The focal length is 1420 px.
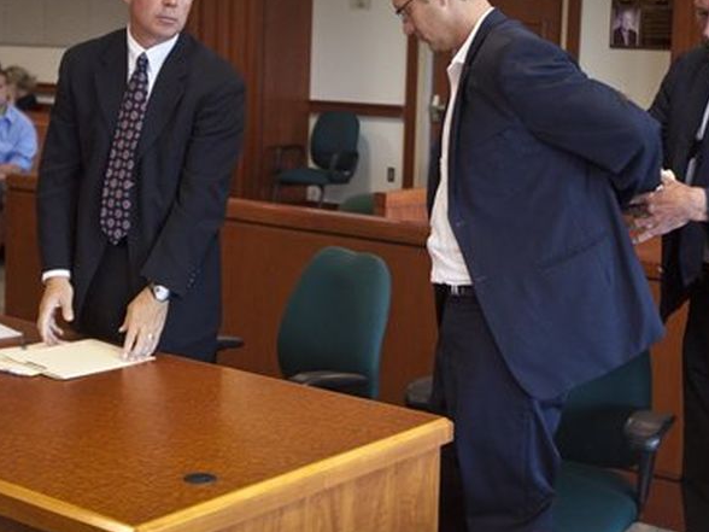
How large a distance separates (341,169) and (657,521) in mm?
5991

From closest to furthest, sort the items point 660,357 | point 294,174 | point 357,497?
point 357,497 → point 660,357 → point 294,174

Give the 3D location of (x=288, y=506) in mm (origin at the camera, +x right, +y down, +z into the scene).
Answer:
(-98, 358, 2130)

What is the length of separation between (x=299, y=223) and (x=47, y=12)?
7569mm

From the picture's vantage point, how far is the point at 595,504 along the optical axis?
9.80ft

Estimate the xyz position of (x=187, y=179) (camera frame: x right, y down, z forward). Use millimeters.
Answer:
(-359, -187, 3066)

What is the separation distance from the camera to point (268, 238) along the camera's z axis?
4.85 m

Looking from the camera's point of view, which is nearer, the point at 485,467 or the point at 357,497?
the point at 357,497

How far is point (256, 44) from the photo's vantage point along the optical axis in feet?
32.6

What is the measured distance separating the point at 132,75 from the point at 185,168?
245 millimetres

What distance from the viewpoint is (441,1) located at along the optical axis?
259 centimetres

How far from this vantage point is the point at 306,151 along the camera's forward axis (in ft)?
34.1

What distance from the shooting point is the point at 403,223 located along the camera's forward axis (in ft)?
14.7

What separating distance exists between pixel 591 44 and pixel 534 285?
6658 millimetres

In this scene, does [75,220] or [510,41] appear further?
[75,220]

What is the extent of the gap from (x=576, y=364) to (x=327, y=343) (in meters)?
1.02

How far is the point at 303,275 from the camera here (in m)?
3.65

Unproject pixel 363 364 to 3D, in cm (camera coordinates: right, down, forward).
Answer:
(2, 24, 343)

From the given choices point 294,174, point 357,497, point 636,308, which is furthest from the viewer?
point 294,174

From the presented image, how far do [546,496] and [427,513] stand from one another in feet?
1.24

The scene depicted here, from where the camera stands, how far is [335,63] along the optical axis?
10.2 meters

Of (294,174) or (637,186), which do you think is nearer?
(637,186)

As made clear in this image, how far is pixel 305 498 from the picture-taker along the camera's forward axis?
216 centimetres
